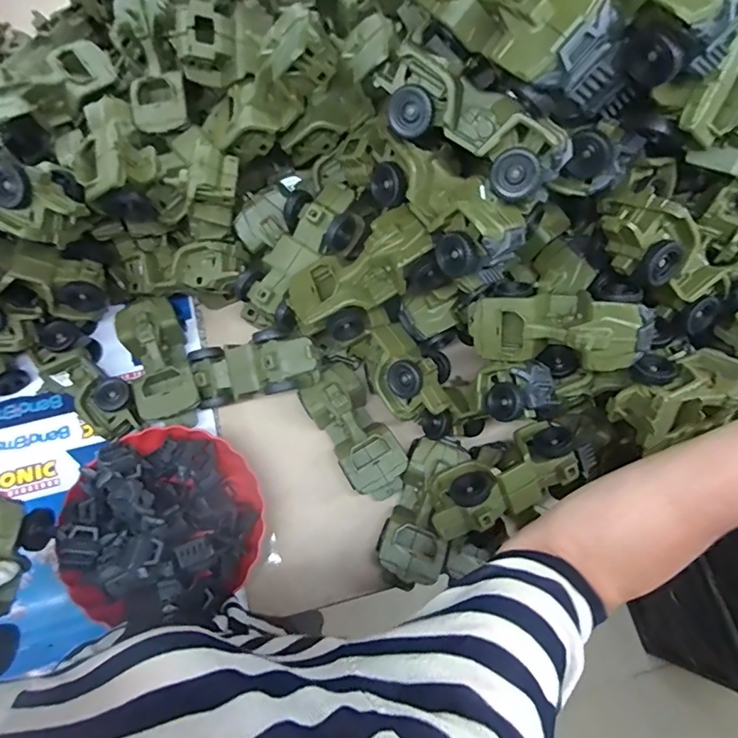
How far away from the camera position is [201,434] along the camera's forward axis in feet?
2.083

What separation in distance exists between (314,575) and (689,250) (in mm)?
584

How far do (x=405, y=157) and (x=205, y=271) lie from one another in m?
0.280

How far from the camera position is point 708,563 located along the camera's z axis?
0.960m

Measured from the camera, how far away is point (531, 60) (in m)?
0.366

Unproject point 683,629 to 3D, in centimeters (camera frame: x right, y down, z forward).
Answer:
(68.6, 56.9, 104.3)

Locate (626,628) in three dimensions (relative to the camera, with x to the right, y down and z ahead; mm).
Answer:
(693, 697, 1283)

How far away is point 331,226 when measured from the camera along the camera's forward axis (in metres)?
0.560

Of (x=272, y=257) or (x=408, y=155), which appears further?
(x=272, y=257)

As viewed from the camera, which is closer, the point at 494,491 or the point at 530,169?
the point at 530,169

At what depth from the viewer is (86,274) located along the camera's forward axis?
1.952 ft

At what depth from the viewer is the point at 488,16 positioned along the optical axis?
40.9cm

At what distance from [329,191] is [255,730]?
0.534 metres

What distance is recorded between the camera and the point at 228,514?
608 millimetres

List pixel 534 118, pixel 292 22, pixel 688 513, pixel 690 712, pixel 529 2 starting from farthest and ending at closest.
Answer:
pixel 690 712 > pixel 292 22 > pixel 534 118 > pixel 529 2 > pixel 688 513

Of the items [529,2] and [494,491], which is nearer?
[529,2]

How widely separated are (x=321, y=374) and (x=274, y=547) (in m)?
0.250

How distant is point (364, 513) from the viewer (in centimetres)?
65.5

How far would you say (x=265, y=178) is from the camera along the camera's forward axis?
0.677 metres

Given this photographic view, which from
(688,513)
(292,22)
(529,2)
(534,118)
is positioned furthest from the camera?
(292,22)

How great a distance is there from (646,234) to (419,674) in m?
0.429

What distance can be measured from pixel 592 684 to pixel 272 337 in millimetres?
1352

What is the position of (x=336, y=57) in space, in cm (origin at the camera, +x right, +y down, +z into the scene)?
(-3.4, -32.7, 50.2)
